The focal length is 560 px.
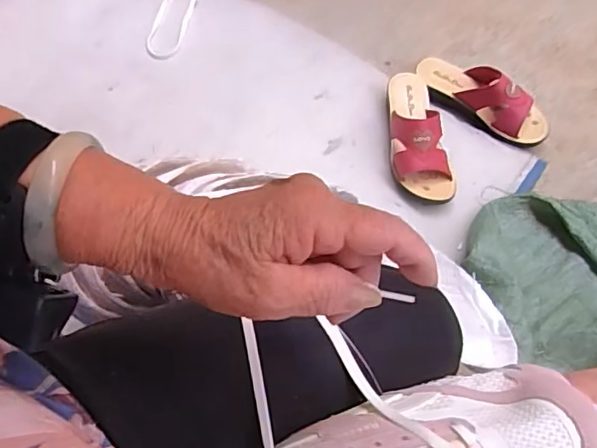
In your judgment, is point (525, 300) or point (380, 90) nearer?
point (525, 300)

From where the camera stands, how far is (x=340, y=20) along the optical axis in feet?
3.393

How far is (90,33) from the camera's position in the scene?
1.047 meters

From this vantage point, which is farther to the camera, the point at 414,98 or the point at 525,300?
the point at 414,98

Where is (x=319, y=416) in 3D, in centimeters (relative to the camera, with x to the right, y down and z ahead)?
(1.4, 12.2, 35.3)

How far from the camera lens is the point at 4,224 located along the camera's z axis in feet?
0.774

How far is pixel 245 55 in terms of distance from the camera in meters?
1.016

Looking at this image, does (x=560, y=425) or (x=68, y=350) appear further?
(x=68, y=350)

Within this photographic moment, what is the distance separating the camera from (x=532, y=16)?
0.998 metres

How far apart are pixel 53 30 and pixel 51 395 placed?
3.007ft

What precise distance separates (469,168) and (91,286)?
57.9 centimetres

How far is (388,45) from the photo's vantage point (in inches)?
38.68

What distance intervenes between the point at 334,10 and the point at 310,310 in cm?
92.2

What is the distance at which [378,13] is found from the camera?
1.029 meters

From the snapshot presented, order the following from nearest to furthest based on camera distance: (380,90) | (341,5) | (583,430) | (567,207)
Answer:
(583,430) → (567,207) → (380,90) → (341,5)

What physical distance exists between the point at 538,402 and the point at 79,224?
0.900 feet

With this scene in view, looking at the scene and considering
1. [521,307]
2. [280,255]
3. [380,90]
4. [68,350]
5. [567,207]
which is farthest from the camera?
[380,90]

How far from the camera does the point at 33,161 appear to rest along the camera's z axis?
240 mm

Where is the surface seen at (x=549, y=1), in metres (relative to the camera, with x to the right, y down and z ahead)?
(0.462, -0.407, 1.020)

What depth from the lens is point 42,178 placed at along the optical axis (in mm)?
237

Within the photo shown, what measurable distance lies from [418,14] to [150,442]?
910 millimetres

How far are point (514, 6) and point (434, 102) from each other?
279 mm

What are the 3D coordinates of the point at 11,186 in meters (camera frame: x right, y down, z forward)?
(-0.120, -0.016, 0.232)
